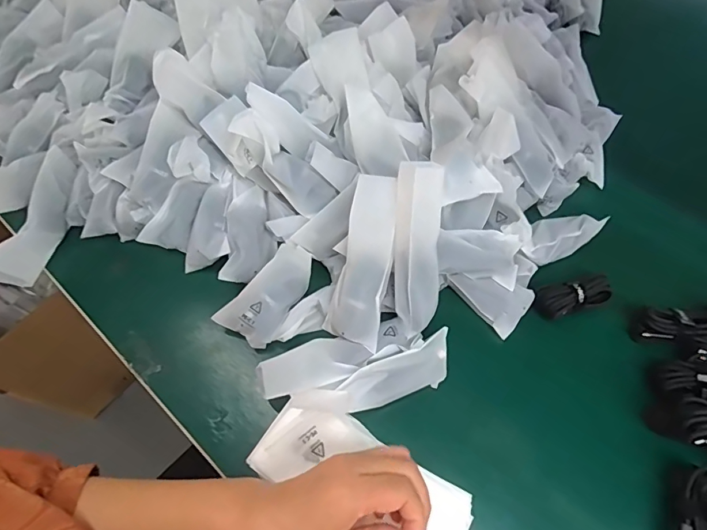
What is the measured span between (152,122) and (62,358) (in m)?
0.68

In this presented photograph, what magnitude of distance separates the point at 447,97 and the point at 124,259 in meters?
0.39

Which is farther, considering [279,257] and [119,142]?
[119,142]

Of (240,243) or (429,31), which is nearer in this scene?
(240,243)

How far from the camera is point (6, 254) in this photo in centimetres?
45.3

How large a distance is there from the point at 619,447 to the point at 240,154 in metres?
0.44

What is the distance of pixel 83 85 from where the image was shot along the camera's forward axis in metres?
0.51

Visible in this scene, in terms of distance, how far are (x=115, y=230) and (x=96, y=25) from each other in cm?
25.7

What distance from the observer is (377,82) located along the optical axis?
472 millimetres

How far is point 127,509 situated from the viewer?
0.32 metres

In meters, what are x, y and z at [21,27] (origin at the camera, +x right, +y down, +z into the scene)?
(-0.412, -0.294, 0.557)

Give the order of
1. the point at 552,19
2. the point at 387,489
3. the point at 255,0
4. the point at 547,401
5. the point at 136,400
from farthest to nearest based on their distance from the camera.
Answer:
the point at 136,400
the point at 552,19
the point at 255,0
the point at 547,401
the point at 387,489

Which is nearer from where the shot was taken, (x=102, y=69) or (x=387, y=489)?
(x=387, y=489)

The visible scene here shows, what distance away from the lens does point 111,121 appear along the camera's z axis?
1.544ft

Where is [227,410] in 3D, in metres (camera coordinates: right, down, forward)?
(-0.115, 0.133, 0.407)

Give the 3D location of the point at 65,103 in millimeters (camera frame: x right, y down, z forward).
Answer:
(-340, -192, 531)

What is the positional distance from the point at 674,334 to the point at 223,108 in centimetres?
49.0

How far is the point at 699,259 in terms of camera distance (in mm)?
479

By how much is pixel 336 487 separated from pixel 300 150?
12.58 inches

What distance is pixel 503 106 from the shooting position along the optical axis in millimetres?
447

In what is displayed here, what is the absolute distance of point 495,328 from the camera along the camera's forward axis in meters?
0.42

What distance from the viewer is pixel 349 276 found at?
0.40 metres

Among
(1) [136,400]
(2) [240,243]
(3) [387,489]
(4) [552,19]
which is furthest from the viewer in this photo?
(1) [136,400]
